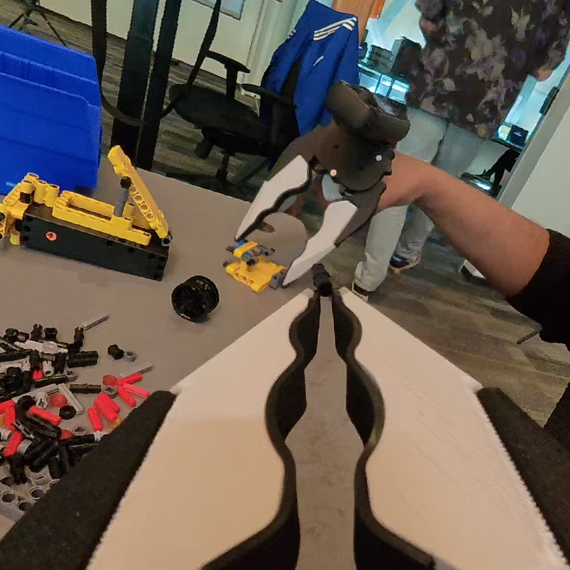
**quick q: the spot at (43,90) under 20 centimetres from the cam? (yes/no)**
No

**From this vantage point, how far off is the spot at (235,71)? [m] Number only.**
2.617

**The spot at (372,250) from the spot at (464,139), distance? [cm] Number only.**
60.5

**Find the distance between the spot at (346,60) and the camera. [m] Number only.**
2.249

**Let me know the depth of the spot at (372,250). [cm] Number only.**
235.0

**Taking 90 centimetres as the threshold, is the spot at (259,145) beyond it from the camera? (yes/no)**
Yes

